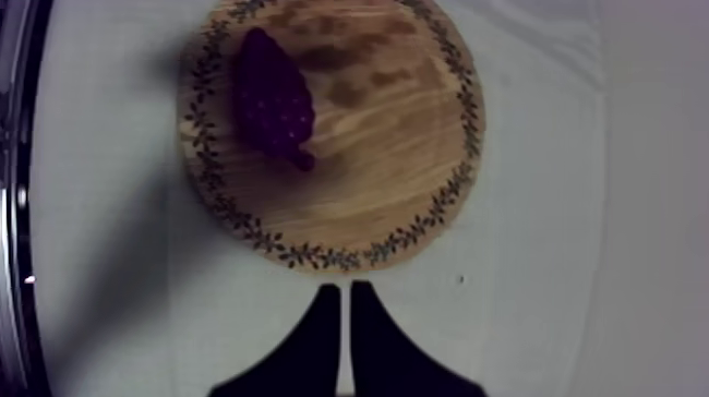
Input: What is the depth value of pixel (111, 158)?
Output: about 12.5 inches
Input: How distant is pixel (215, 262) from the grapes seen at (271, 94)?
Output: about 6.0 inches
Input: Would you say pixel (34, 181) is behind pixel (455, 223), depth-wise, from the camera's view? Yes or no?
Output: no
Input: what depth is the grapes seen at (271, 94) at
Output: about 12.5 inches
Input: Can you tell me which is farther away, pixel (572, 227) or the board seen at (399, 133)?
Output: pixel (572, 227)
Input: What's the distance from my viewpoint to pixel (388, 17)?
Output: about 15.3 inches
